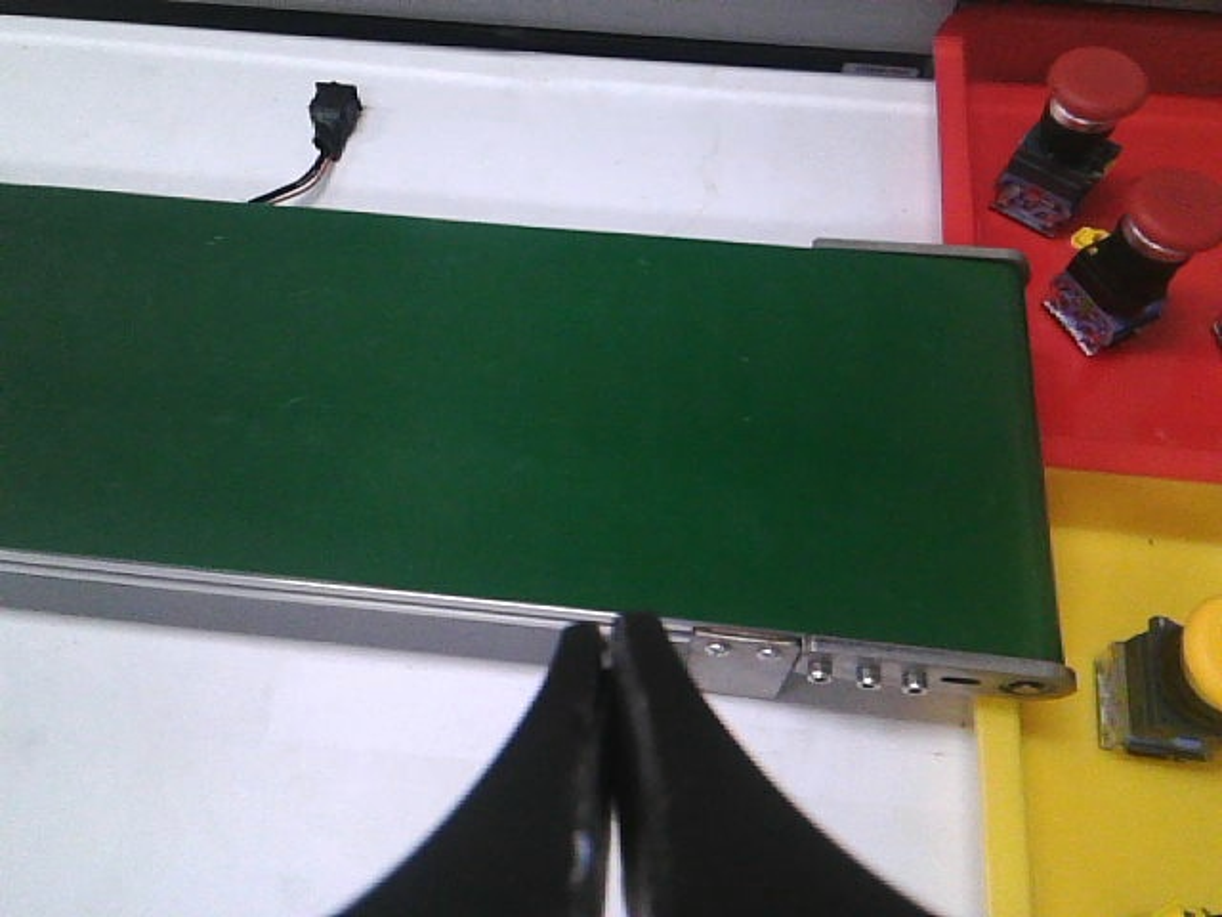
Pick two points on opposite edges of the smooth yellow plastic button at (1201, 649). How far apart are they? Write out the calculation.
True span: about 2.6 cm
Endpoints: (1201, 606), (1201, 698)
Span in the image = 698 - 606 = 92 px
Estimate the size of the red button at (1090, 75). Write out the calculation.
True span: about 3.6 cm
Endpoints: (1067, 52), (1129, 114)
Span in the image = sqrt((1129 - 1067)^2 + (114 - 52)^2) = 88 px
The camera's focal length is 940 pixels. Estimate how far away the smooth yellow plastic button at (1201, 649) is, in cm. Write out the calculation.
Depth = focal length * true span / span in the image = 940 * 2.6 / 92 = 26.6 cm
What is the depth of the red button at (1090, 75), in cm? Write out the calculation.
Depth = focal length * true span / span in the image = 940 * 3.6 / 88 = 38.5 cm
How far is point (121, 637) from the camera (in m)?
0.362
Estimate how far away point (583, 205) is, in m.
0.459
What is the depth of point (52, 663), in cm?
35.8
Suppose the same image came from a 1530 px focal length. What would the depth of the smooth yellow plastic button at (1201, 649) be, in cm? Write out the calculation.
Depth = focal length * true span / span in the image = 1530 * 2.6 / 92 = 43.2 cm
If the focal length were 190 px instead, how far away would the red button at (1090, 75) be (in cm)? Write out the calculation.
Depth = focal length * true span / span in the image = 190 * 3.6 / 88 = 7.8 cm
